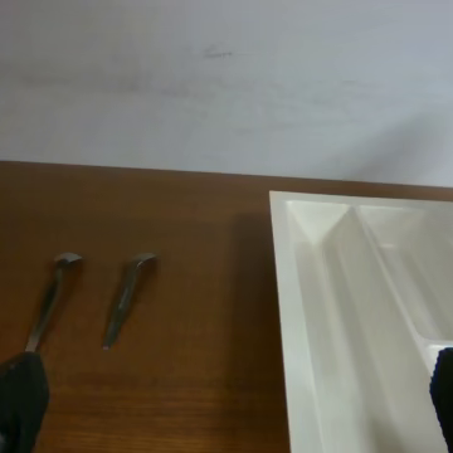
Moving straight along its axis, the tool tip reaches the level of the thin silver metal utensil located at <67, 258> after 11.1 in.
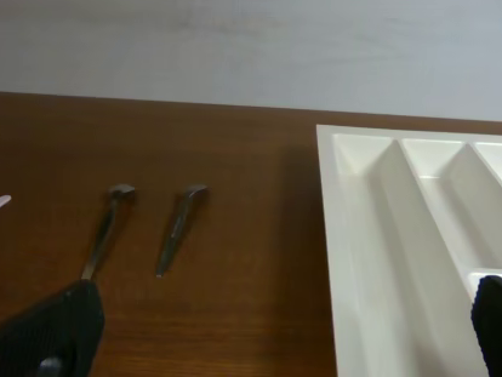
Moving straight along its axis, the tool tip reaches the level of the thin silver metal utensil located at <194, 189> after 11.5 in.
